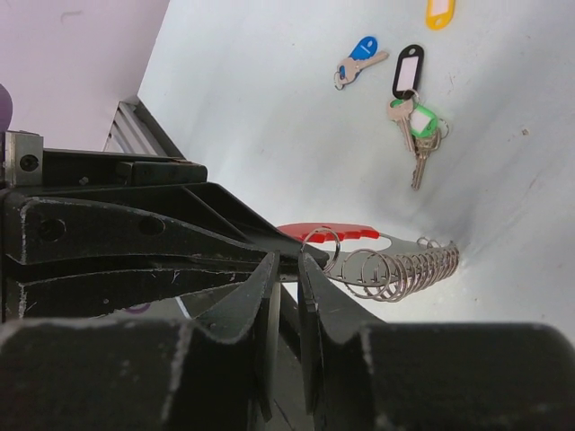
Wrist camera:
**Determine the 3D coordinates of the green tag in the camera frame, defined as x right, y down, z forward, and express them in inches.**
(4.3, -3.2, 11.4)

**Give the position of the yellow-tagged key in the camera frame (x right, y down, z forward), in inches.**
(4.7, -6.6, 11.3)

